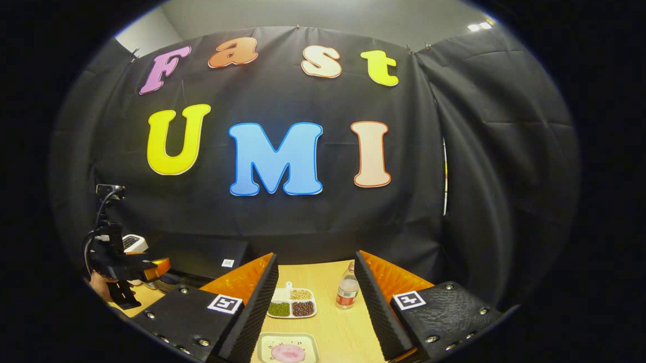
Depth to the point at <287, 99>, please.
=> 0.592 m
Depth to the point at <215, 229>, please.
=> 0.570 m
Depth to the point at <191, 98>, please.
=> 0.481 m
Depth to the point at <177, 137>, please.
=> 0.486 m
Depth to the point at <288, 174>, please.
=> 0.616 m
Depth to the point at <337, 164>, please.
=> 0.660 m
